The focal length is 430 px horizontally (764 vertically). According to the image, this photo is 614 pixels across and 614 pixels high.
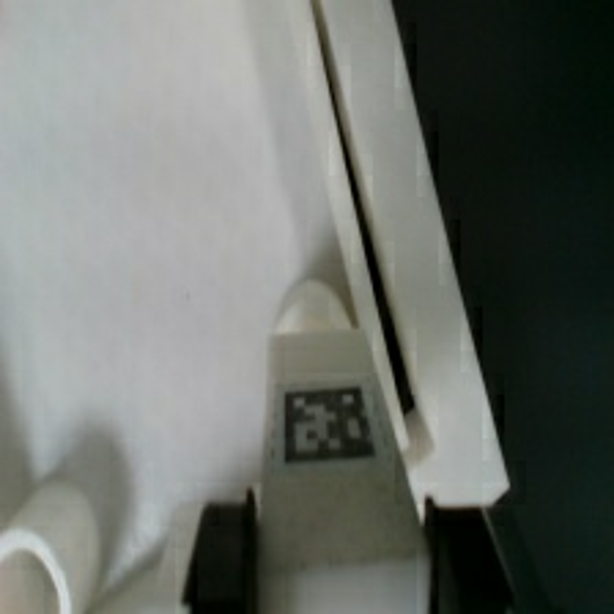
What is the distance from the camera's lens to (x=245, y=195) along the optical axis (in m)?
0.163

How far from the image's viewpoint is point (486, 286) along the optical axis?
169 millimetres

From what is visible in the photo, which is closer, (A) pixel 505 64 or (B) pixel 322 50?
(B) pixel 322 50

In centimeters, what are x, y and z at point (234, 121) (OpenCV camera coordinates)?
(-2.9, -3.8, 16.1)

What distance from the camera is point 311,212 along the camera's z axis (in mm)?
164

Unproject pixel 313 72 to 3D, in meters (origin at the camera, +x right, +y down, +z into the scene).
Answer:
(0.001, -0.040, 0.135)

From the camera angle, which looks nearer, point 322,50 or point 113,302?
point 322,50

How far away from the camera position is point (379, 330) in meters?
0.145

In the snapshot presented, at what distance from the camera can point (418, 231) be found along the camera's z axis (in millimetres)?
140

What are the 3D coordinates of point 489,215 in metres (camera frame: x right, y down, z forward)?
(0.068, -0.019, 0.167)

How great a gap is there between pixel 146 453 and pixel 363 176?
104mm

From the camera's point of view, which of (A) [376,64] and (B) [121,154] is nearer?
(A) [376,64]

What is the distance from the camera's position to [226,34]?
0.519 ft

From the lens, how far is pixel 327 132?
0.137 metres

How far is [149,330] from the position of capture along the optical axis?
6.59 inches

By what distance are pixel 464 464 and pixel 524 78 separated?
0.085m

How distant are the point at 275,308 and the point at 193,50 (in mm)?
61

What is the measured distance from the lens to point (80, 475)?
0.171 metres

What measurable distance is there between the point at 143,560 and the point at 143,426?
0.031 m

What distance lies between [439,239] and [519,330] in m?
0.054

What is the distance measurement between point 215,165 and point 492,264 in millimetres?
108
